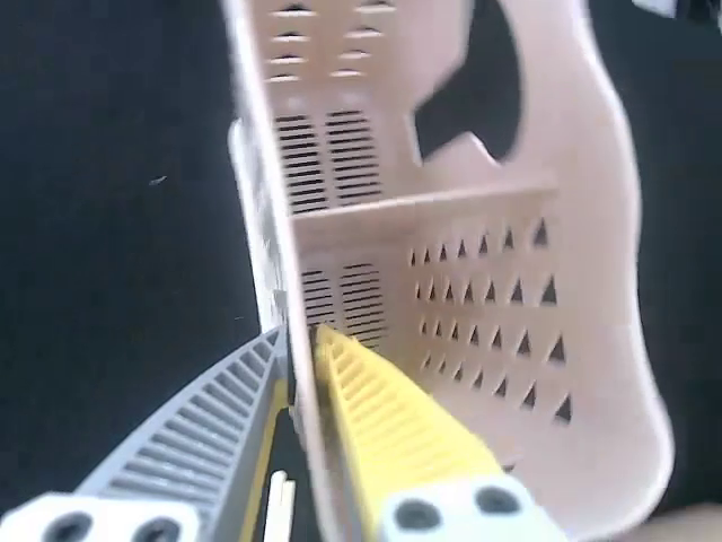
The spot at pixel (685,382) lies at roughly 28.5 centimeters from the camera.
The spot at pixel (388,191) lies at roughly 26.4 centimeters from the camera.
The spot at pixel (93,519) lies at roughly 6.8 centimeters from the camera.
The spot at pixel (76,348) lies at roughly 23.7 centimeters from the camera.
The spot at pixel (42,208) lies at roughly 24.4 centimeters from the camera.
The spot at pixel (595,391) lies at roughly 15.4 centimeters from the camera.
